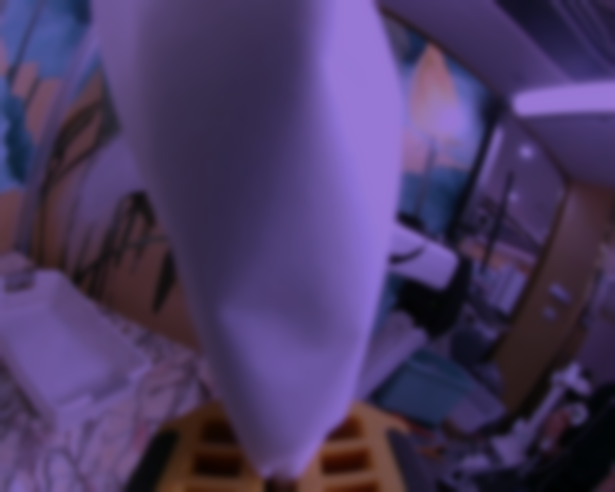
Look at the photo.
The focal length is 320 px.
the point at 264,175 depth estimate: 4 cm
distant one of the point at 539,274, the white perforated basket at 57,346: the point at 539,274
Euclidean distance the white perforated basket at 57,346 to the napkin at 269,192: 60 cm
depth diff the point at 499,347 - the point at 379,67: 281 cm
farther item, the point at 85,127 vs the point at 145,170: the point at 85,127
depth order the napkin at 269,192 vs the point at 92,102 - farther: the point at 92,102
